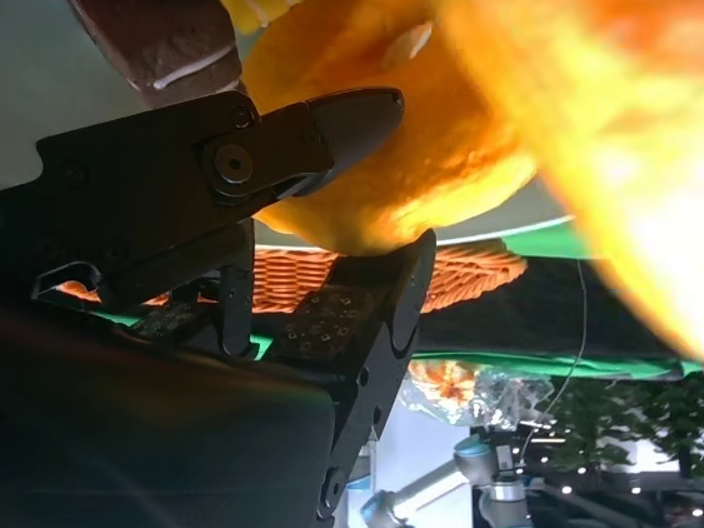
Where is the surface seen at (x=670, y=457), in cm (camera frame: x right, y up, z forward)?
(239.3, -145.2, 363.7)

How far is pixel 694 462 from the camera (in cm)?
359.4

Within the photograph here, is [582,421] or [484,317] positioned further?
[582,421]

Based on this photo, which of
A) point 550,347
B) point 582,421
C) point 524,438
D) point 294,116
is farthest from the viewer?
point 582,421

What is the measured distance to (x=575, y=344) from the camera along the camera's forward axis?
0.864 m

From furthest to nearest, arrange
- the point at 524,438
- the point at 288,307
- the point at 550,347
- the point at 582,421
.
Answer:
the point at 582,421, the point at 524,438, the point at 550,347, the point at 288,307

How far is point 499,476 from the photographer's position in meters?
1.040

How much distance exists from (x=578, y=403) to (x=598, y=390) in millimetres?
192

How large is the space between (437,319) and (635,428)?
3.555 metres

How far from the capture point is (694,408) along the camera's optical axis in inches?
140.03

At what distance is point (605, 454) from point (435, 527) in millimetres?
2454

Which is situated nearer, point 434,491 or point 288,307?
point 288,307

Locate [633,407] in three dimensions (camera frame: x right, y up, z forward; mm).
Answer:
(2100, -1071, 3621)

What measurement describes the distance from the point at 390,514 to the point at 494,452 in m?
0.607

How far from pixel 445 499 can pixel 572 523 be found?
4240mm

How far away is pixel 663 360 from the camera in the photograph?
88.3 cm

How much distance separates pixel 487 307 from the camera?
88.1cm

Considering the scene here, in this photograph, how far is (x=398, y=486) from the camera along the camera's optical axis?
1.745 m

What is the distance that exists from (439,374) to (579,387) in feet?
10.608

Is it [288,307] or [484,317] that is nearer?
[288,307]

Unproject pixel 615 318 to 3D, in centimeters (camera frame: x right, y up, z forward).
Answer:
(47.7, -9.9, 88.0)

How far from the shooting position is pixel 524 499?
1.023 m

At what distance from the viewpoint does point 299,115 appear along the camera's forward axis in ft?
0.292
